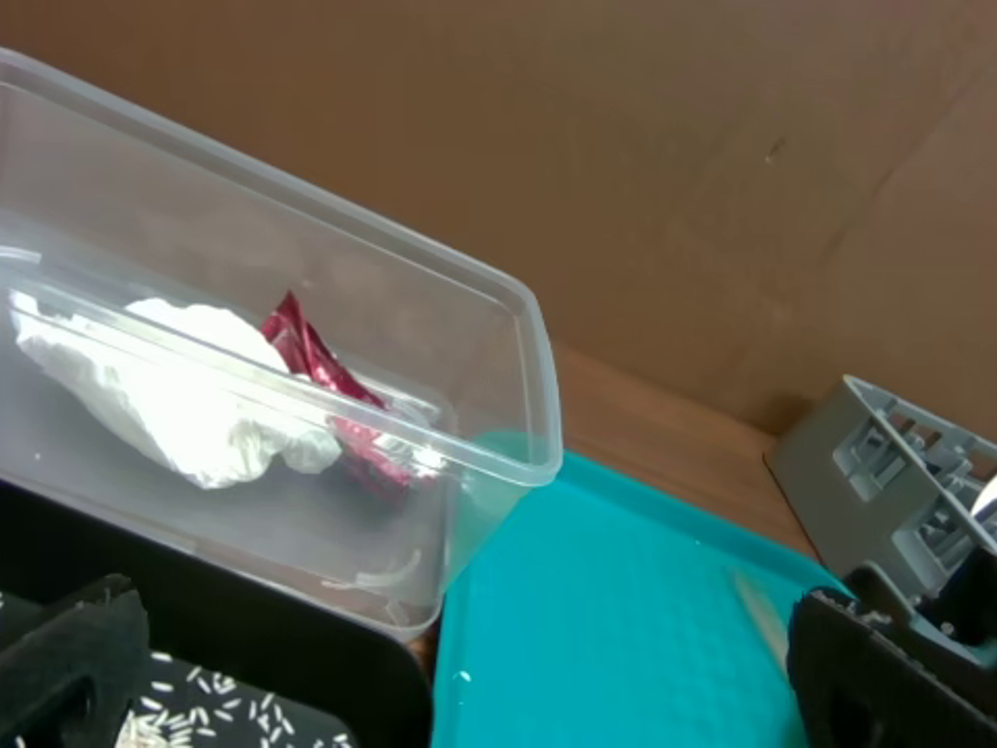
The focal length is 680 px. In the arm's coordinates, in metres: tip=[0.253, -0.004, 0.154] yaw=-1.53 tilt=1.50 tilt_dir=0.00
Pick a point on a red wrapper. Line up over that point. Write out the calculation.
Red wrapper: at (383, 476)
Where the gripper would land: below the image
Gap right in the image ≈ 0.007 m
Gap up in the image ≈ 0.134 m
Image right, in the arm's axes = (cos(yaw), sin(yaw)) = (cos(-1.53), sin(-1.53)) = (0.041, -0.999)
Image up, in the arm's axes = (-sin(yaw), cos(yaw)) = (0.999, 0.041)
Move = gap right · image right + gap up · image up = 0.007 · (0.041, -0.999) + 0.134 · (0.999, 0.041) = (0.134, -0.001) m
New position = tip + move = (0.253, -0.004) + (0.134, -0.001) = (0.387, -0.005) m
Distance to move = √(0.134² + (-0.001)²) = 0.134 m
Lined up before the move (within 0.02 m)? 0.134 ≥ 0.02, so no
